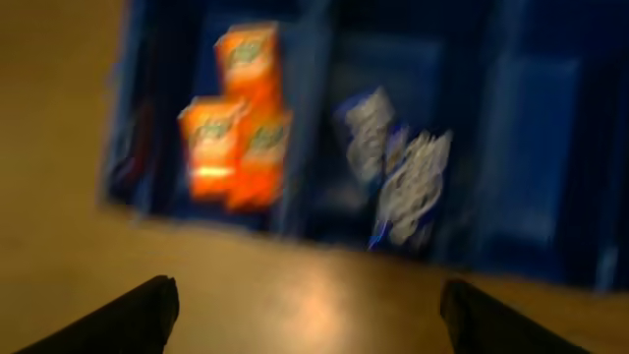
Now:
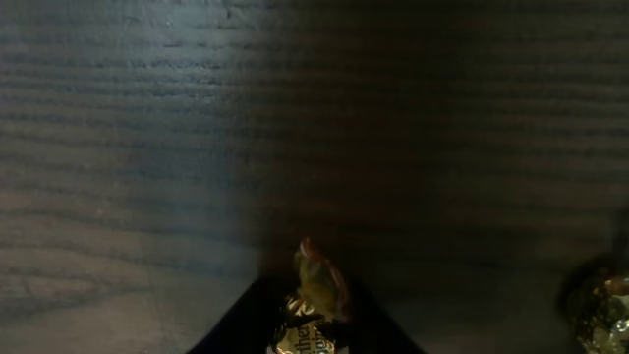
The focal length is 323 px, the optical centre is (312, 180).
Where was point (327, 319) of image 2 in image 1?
moved
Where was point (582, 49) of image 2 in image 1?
out of view
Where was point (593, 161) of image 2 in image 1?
out of view
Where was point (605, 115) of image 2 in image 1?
out of view
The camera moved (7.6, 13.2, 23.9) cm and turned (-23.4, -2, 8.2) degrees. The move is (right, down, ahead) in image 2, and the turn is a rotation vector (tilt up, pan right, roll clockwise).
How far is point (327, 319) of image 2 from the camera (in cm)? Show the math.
Same point in image 1: it moved, so can't triangulate
Estimated depth ≈ 7.7 cm
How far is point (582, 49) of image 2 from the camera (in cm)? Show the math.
Same point in image 1: out of view, so can't triangulate
Estimated depth ≈ 6.7 cm
